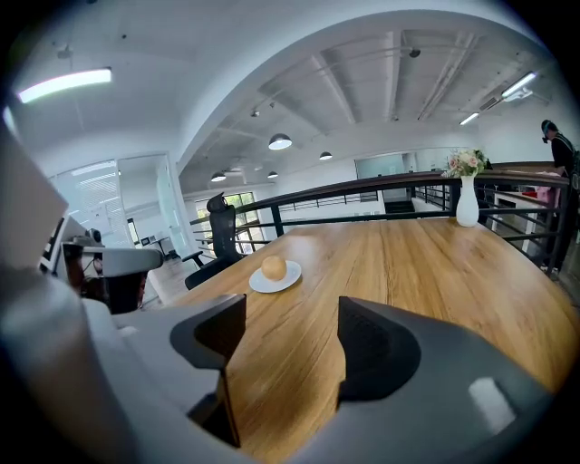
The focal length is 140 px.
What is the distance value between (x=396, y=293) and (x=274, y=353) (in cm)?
25.1

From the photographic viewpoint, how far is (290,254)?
20.38 inches

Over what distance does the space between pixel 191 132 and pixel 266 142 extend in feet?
13.401

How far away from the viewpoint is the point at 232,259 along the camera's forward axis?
1231mm

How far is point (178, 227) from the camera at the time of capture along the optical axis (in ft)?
7.553

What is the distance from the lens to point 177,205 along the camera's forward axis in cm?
204.7

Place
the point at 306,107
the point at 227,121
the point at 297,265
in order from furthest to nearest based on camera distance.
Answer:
the point at 306,107, the point at 227,121, the point at 297,265

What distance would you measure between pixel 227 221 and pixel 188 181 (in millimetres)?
5107

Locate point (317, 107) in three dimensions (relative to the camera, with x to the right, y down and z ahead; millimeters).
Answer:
(833, -3886, 3445)

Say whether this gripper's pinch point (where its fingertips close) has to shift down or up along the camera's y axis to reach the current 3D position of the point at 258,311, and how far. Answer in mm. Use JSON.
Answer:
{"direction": "down", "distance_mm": 123}

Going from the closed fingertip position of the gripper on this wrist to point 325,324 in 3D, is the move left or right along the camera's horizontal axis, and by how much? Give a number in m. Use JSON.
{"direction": "right", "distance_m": 0.066}

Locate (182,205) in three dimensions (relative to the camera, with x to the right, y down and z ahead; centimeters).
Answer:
(-201.4, -45.5, 212.8)

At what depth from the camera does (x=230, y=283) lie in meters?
0.394

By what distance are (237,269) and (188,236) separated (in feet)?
7.995

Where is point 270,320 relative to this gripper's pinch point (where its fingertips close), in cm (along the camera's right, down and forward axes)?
(-3.4, 12.4, 13.1)

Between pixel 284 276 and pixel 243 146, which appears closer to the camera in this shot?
pixel 284 276

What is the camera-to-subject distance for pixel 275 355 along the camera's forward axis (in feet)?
0.543

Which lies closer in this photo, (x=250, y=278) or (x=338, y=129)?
(x=250, y=278)

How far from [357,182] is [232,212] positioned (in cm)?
101.7

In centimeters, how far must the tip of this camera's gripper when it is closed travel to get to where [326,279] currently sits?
24.9

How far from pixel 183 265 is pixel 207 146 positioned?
3.895m

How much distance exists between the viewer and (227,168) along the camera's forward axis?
17.572ft

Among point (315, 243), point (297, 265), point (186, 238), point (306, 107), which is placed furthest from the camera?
point (306, 107)

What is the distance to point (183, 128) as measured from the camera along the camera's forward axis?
64.05 inches

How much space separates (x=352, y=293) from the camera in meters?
0.259

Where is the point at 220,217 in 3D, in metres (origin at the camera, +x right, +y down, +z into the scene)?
(-0.713, -0.129, 1.289)
